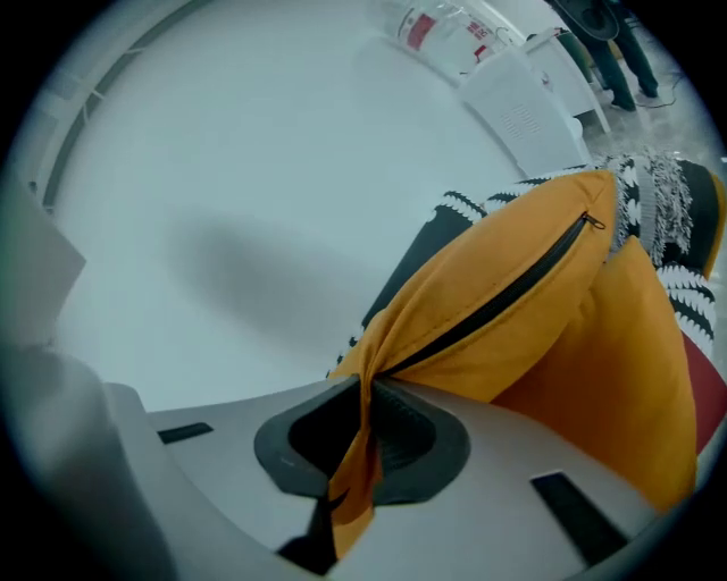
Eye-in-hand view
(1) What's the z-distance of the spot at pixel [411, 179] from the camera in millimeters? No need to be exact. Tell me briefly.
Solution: 457 millimetres.
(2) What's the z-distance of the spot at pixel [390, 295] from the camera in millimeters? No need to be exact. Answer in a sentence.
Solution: It's 463 millimetres away.
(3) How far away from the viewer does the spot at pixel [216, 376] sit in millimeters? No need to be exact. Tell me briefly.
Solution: 437 millimetres from the camera.
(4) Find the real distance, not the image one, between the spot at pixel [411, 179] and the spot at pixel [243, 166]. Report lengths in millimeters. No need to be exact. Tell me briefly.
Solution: 494 millimetres or so.
